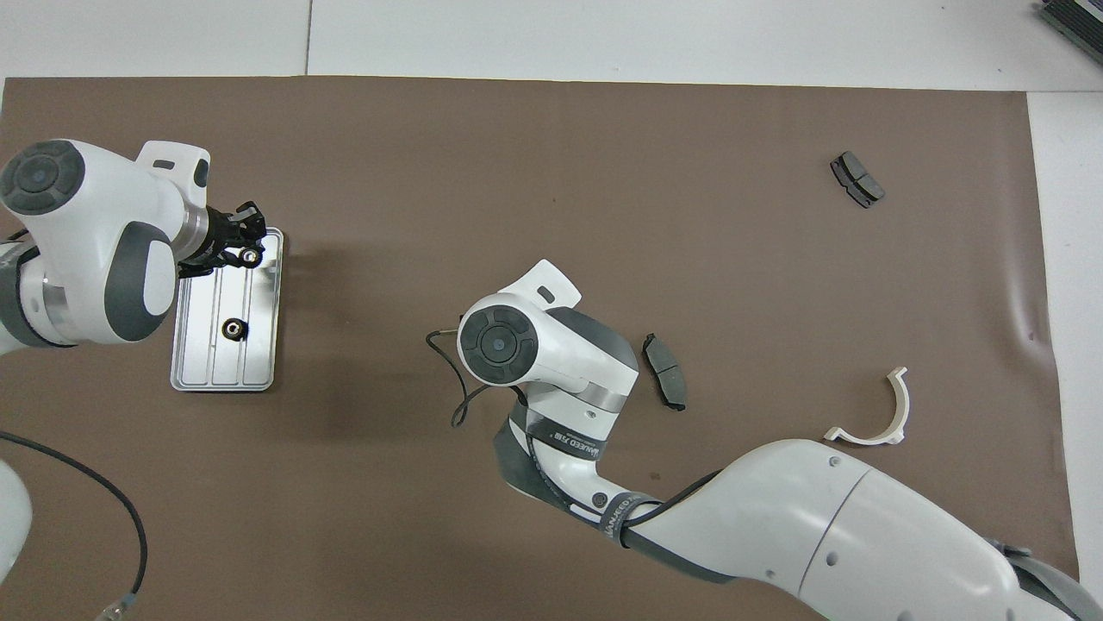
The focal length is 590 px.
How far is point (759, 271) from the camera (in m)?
0.892
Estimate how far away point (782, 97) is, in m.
0.929
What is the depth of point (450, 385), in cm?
86.1
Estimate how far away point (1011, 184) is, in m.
0.912
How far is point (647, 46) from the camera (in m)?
0.942
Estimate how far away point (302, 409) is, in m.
0.850
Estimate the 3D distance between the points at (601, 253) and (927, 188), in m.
0.510
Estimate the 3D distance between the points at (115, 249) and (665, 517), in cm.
52.9
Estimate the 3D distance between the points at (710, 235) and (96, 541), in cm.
97.8
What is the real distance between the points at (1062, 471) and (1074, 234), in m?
0.356
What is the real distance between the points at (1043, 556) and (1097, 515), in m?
0.102
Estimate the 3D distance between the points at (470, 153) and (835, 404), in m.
0.663
